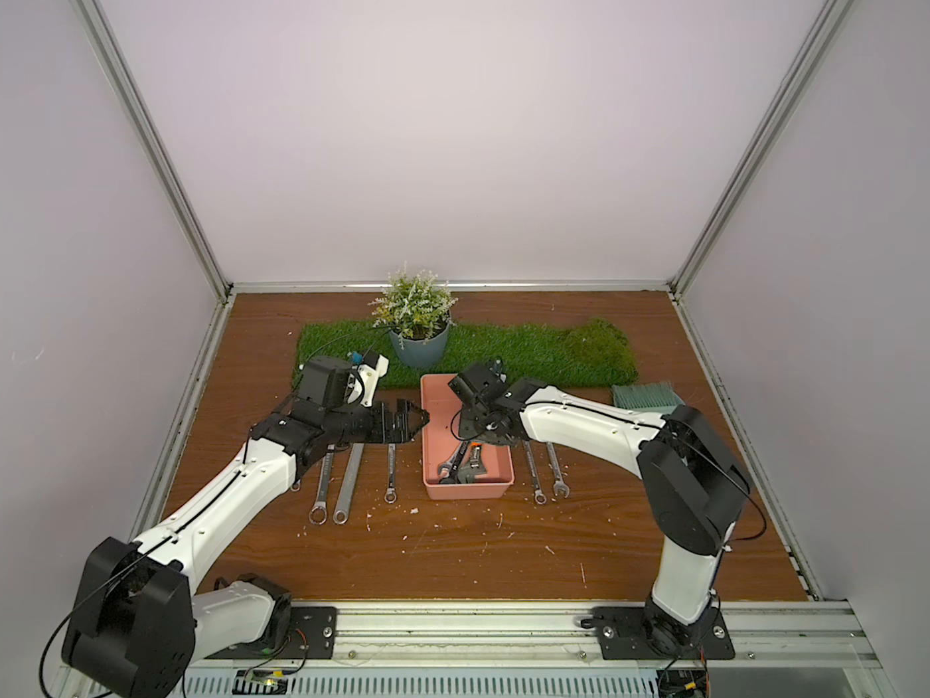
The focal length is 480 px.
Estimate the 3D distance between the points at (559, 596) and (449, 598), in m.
0.180
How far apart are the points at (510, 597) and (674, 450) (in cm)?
44.6
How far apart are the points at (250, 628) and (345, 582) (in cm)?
21.9
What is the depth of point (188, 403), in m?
1.080
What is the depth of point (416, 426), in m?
0.749
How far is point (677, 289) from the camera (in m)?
1.239
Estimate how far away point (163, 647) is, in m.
0.403
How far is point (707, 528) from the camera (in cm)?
47.3
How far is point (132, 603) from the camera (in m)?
0.461
